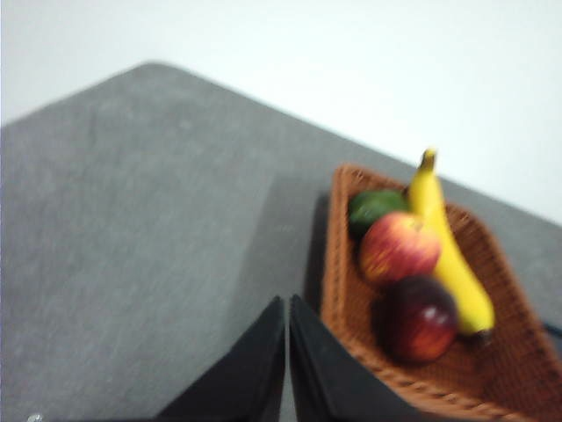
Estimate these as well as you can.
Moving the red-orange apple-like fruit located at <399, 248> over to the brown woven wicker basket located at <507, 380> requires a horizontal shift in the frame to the right.
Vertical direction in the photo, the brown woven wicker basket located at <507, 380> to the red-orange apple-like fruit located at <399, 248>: up.
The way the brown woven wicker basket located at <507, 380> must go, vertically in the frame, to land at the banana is up.
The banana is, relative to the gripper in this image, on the right.
